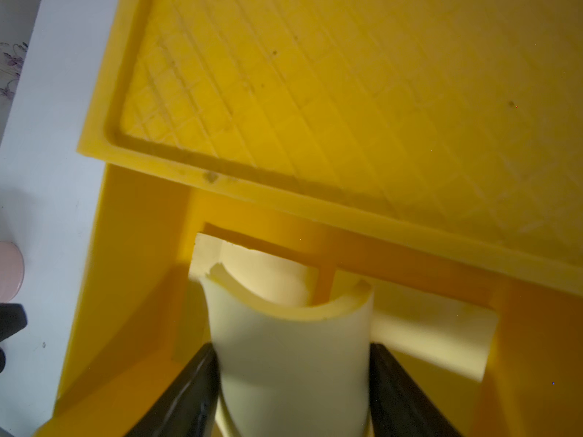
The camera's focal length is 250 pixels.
Between the spot at pixel (370, 178) and the spot at pixel (27, 307), the one closer to the camera is the spot at pixel (370, 178).
From the viewpoint of this photo, the spot at pixel (30, 345) is 35.5 centimetres away.
Comparing the spot at pixel (240, 140) with the spot at pixel (51, 90), the object at greater depth is the spot at pixel (51, 90).
The estimated depth of the spot at pixel (390, 161) from the camera is 6.9 centimetres.
The picture puts the spot at pixel (187, 162) at a depth of 7.9 centimetres.
Going straight from the spot at pixel (27, 307) to the spot at pixel (370, 178) covers 52.5 centimetres.
